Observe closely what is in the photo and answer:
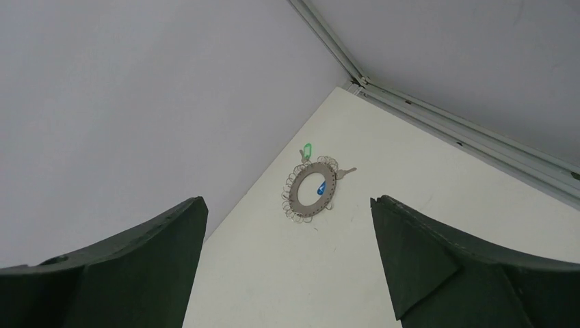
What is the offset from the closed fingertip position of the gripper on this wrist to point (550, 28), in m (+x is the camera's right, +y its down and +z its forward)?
(0.252, -0.151, 0.133)

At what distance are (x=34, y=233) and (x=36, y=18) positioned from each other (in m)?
0.47

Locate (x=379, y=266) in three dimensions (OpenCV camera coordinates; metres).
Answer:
(0.153, 0.172, 0.505)

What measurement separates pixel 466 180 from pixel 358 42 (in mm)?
357

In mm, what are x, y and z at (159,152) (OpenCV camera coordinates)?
(-309, -33, 691)

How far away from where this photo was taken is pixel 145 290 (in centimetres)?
8.7

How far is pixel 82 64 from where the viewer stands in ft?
1.79

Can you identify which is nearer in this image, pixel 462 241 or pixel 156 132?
pixel 462 241

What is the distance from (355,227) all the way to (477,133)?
0.27 meters

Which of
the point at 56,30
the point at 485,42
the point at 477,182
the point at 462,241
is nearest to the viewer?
the point at 462,241

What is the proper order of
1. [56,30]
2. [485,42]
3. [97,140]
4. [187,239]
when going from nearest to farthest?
[187,239], [485,42], [56,30], [97,140]

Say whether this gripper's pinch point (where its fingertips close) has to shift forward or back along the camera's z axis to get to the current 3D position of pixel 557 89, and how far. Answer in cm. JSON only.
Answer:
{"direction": "forward", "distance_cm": 18.4}

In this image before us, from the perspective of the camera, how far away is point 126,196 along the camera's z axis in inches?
28.11

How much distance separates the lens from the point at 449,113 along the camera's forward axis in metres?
0.55

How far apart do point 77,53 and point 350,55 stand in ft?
1.89

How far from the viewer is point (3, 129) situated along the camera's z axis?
0.55 m

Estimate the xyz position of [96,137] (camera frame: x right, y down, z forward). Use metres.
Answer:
(-0.411, -0.061, 0.619)

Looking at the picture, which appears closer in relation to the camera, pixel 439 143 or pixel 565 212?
pixel 565 212

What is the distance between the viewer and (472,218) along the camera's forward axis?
1.463 ft

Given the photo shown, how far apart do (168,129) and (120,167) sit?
140 millimetres

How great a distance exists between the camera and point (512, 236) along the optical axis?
40.3 centimetres

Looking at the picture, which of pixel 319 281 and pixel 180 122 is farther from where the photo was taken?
pixel 180 122

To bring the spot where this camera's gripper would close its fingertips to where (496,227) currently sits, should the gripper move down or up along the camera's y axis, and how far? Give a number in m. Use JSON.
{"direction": "down", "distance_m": 0.069}

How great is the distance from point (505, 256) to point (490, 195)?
0.45 meters

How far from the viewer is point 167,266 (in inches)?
4.04

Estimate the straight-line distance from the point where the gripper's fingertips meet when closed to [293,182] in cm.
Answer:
60.7

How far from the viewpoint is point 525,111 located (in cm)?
39.9
